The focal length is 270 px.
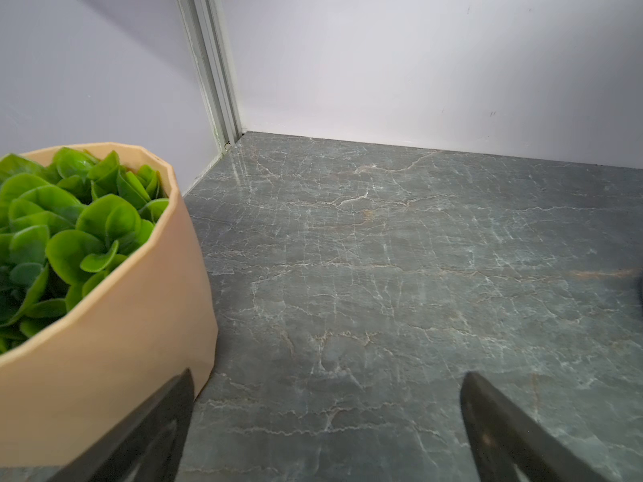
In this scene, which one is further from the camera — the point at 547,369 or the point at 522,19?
the point at 522,19

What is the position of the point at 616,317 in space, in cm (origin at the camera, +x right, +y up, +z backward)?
(22.5, -5.5, -20.9)

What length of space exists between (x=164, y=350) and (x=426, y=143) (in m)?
0.41

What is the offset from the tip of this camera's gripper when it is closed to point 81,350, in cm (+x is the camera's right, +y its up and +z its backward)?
(-7.6, 1.6, 0.7)

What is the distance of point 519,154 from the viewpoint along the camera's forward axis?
1.254ft

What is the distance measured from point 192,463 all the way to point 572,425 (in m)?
0.23

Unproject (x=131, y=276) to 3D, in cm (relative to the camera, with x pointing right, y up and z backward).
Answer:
(-6.7, -1.1, -9.5)

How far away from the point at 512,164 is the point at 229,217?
36.3 centimetres

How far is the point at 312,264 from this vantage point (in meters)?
0.25

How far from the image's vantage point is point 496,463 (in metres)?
0.08

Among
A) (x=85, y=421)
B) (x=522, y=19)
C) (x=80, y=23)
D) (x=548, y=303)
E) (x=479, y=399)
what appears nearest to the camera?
(x=479, y=399)

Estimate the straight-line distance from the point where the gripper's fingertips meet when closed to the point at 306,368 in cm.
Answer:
10.1

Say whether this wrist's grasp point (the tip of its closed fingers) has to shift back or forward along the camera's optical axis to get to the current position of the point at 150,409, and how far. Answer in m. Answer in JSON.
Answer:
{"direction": "back", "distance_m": 0.020}

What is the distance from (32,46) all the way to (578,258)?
493 mm

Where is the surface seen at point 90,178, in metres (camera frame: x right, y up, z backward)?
(-0.114, 0.029, -0.132)

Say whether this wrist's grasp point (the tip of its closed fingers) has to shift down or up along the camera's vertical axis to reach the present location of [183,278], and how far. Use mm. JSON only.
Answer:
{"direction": "up", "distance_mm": 33}

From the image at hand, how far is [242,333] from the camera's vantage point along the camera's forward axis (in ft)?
0.68

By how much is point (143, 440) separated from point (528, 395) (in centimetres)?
21.1

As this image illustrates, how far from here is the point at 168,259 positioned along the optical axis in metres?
0.11

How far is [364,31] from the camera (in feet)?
1.12

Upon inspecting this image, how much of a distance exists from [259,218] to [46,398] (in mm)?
224

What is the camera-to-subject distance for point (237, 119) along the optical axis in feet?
1.50

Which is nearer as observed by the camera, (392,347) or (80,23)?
(392,347)

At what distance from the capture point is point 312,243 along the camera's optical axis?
10.63 inches

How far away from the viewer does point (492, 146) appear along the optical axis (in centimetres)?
38.7

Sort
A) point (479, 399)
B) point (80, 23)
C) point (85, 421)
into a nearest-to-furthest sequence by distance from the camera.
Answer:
point (479, 399) → point (85, 421) → point (80, 23)

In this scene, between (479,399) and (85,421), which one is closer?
(479,399)
